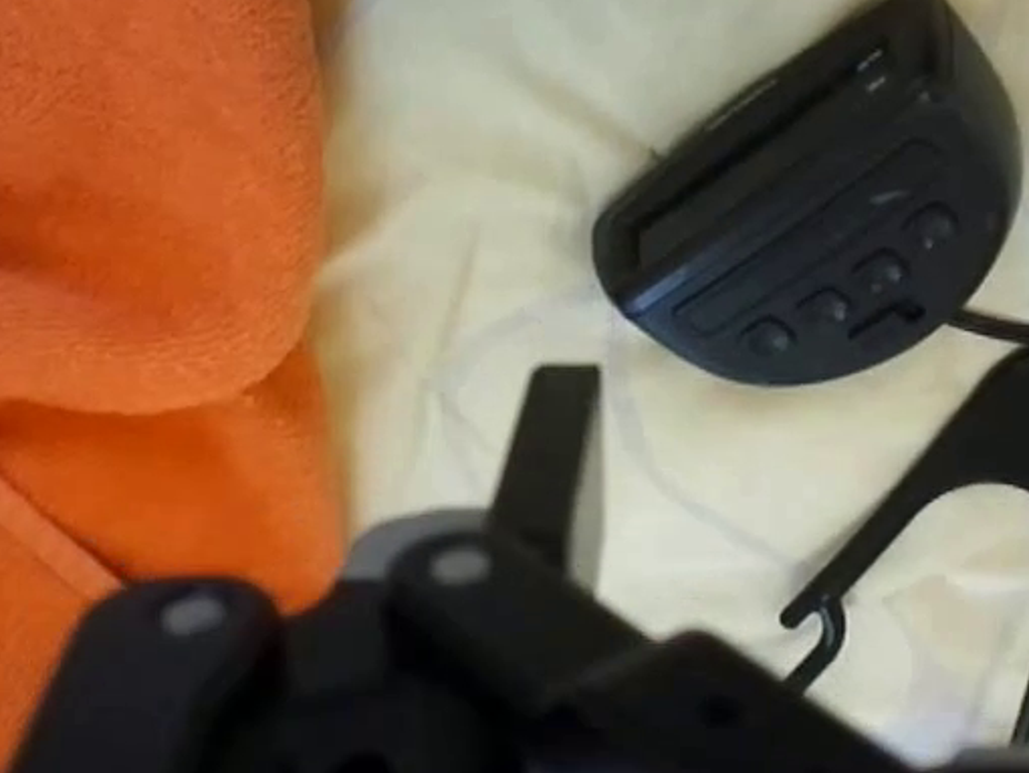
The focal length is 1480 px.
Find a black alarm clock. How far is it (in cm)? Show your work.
Location: (799, 243)
Endpoints: (657, 340), (1003, 92)
Apparent span = √((1003 − 657)² + (340 − 92)²) = 426 px
Actual span ≈ 9.5 cm
Distance from the camera = focal length × actual span / apparent span = 1480 × 9.5 / 426 = 33.0 cm
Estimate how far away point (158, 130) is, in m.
0.32
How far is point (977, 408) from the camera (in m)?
0.38
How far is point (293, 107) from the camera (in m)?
0.31
